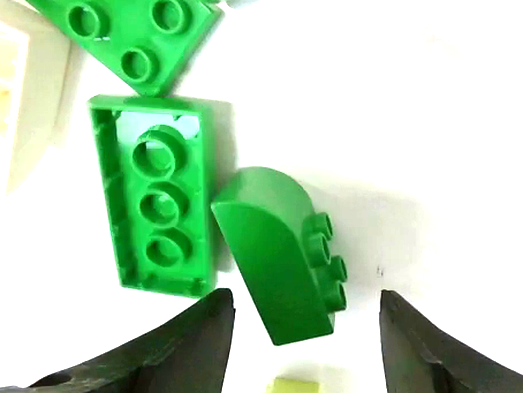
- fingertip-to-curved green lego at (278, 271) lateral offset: left by 6 millimetres
